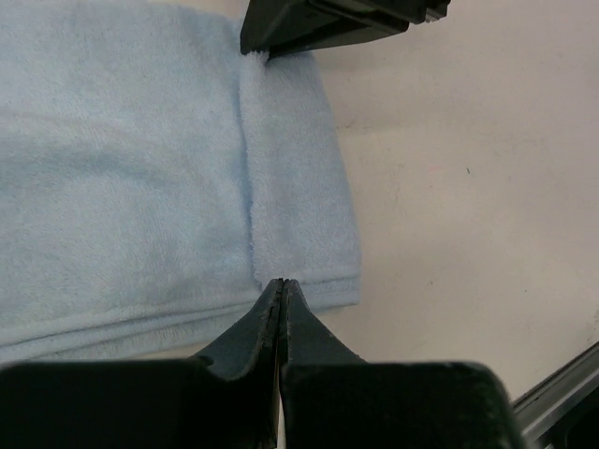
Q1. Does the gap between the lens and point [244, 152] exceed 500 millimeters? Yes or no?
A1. No.

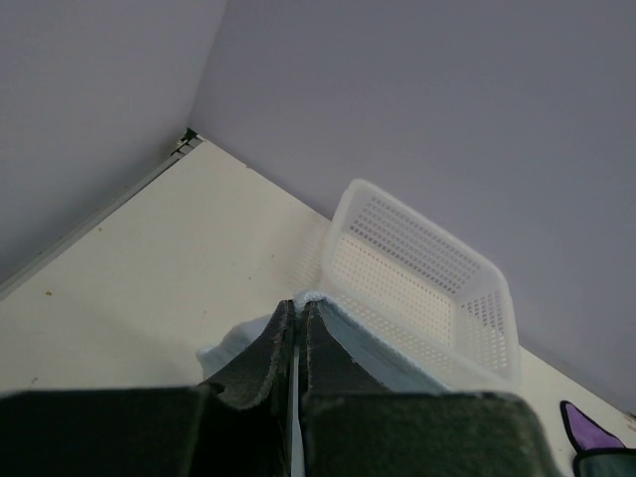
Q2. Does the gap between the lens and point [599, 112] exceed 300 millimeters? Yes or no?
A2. Yes.

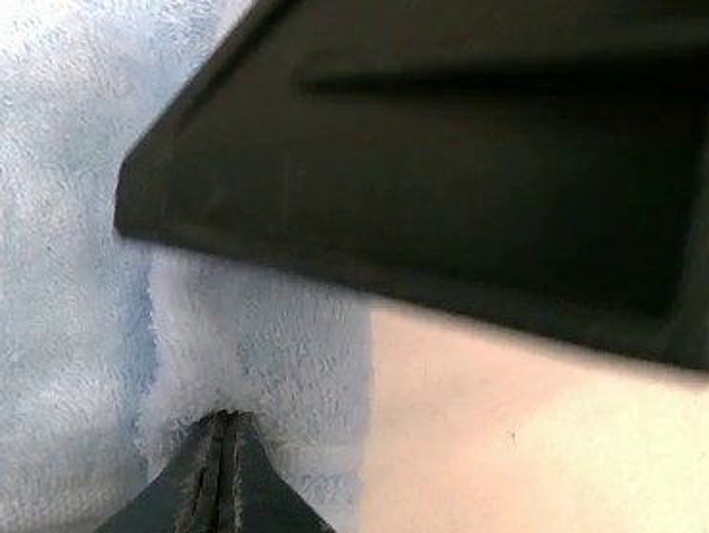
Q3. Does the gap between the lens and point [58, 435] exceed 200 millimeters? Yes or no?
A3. No.

